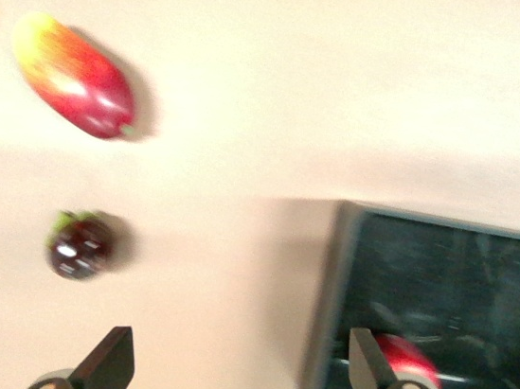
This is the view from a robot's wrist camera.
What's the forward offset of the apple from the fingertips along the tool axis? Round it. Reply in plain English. The approach depth from the fingertips to the apple is about 17 centimeters.
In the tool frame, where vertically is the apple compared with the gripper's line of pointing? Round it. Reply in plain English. From the hand camera's perspective, the apple is offset from the gripper centerline by 9 centimeters down.
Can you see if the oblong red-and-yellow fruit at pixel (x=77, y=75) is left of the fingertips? yep
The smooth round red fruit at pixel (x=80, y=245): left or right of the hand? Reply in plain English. Measured against the claw, the smooth round red fruit at pixel (x=80, y=245) lies left.
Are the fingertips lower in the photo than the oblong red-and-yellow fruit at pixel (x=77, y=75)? Yep.
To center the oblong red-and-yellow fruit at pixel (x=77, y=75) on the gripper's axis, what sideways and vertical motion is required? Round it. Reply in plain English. The alignment correction needed for the oblong red-and-yellow fruit at pixel (x=77, y=75) in the gripper frame is 14 centimeters left and 16 centimeters up.
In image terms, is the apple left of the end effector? nope
